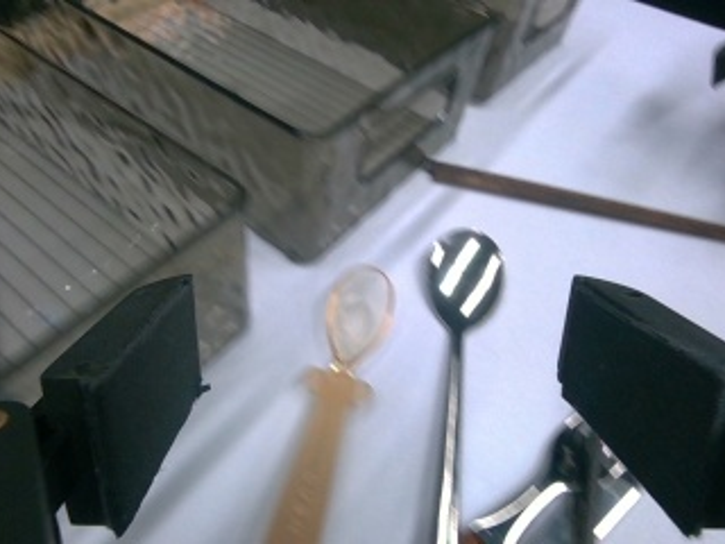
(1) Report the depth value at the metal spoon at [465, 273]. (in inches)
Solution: ~9.2 in
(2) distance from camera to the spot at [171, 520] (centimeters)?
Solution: ~16.3 cm
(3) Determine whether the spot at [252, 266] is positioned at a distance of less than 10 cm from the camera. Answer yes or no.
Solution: no
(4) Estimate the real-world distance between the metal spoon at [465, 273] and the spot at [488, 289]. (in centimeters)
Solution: ~1.3 cm
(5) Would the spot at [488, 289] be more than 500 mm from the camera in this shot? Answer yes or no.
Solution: no
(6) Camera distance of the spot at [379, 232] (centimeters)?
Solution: ~25.8 cm
